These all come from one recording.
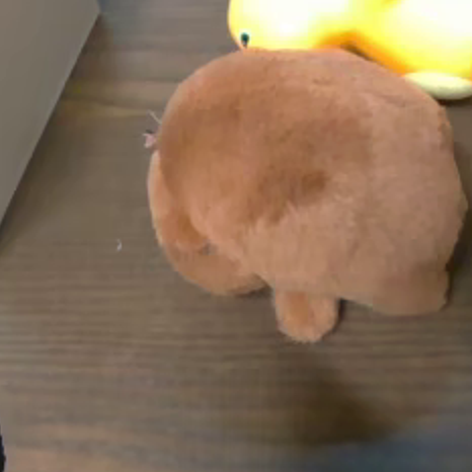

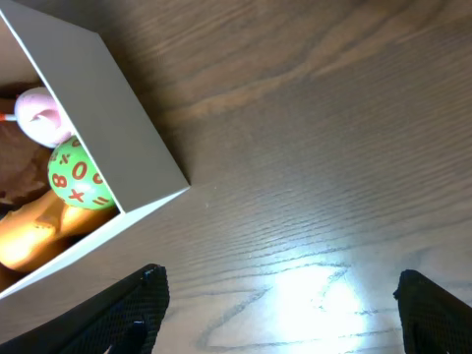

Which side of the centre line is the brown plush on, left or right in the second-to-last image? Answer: Right
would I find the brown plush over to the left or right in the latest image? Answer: Left
